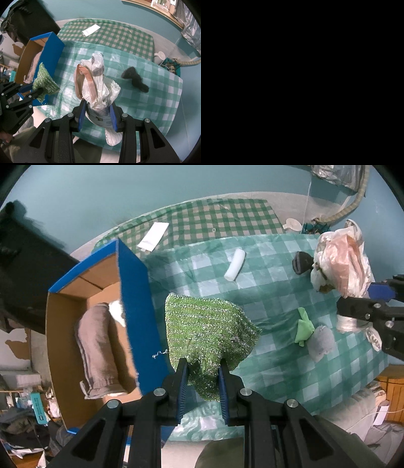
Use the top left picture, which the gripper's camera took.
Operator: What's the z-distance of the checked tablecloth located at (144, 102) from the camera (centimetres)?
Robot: 23.6 centimetres
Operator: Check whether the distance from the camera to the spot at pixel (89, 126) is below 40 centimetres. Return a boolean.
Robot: true
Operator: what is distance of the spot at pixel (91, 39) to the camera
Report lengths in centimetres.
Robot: 69.9 centimetres
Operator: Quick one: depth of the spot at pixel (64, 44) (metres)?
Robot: 0.330 metres
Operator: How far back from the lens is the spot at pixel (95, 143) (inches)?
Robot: 9.3 inches
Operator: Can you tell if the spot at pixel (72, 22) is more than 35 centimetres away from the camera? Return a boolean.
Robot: true
